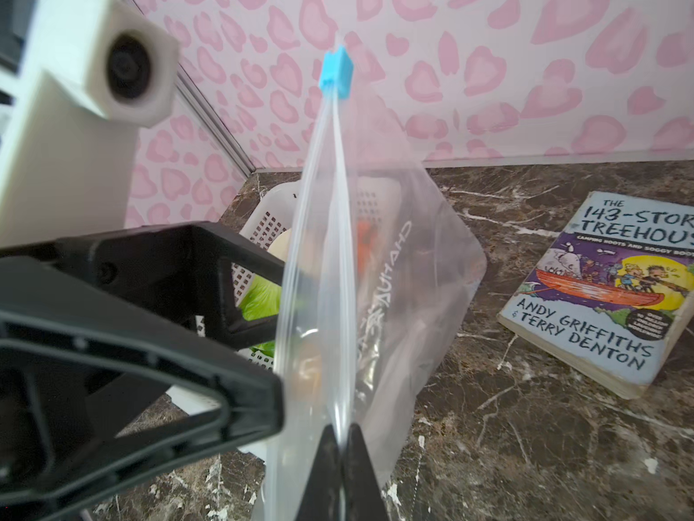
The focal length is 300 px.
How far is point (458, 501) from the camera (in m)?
0.291
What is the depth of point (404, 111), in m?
0.530
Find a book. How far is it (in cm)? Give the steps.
Location: (611, 294)
Edges: (566, 362), (669, 203)
Apparent size = sqrt((669 - 566)^2 + (362 - 203)^2) = 189 px
Real size ≈ 20.1 cm
Depth = focal length * real size / apparent size = 300 * 20.1 / 189 = 31.9 cm
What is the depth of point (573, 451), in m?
0.276
